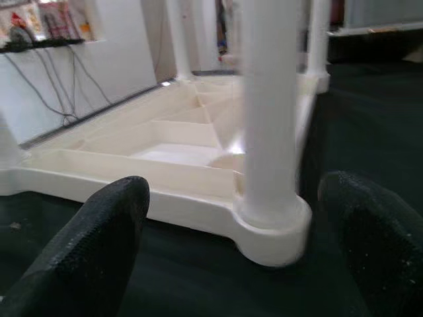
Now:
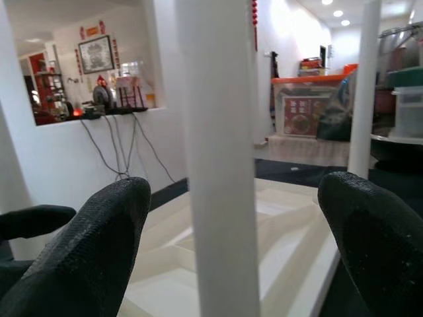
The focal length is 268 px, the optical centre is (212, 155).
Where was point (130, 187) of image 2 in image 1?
on the gripper
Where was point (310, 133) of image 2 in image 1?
hidden
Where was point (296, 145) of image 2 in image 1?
hidden
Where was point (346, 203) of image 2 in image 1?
on the gripper
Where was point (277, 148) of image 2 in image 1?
[231, 67]
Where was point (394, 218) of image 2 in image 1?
on the gripper
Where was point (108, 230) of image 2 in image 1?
on the gripper
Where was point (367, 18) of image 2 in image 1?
out of view
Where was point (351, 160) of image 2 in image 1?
[313, 36]
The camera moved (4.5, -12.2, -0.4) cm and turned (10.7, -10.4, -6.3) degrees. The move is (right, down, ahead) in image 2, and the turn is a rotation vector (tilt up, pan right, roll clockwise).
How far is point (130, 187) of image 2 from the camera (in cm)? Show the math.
In image 1: it moves with the camera, so can't triangulate
Estimated depth ≈ 8.6 cm
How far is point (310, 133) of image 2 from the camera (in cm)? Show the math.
In image 1: hidden, so can't triangulate
Estimated depth ≈ 120.7 cm
